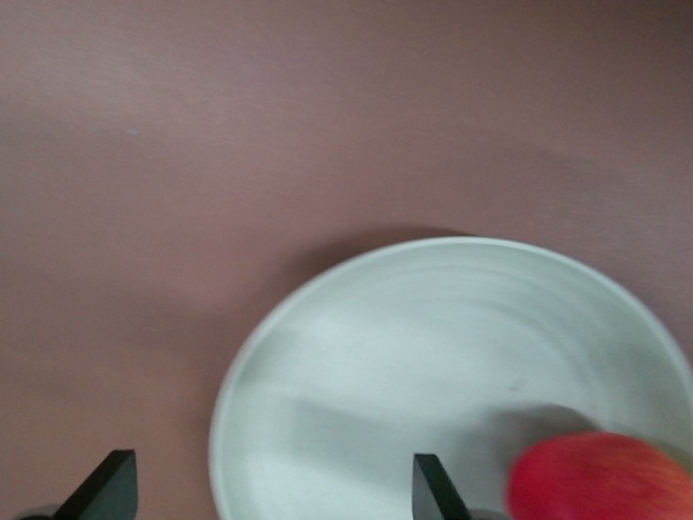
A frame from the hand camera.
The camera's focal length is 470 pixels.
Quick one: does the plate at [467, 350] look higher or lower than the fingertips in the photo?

higher

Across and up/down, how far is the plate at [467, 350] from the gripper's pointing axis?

right: 8.8 cm and up: 2.4 cm

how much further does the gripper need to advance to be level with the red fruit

1.7 cm

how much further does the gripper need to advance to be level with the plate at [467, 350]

6.7 cm

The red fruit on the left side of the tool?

no

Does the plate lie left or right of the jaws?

right

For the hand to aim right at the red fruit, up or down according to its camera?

down

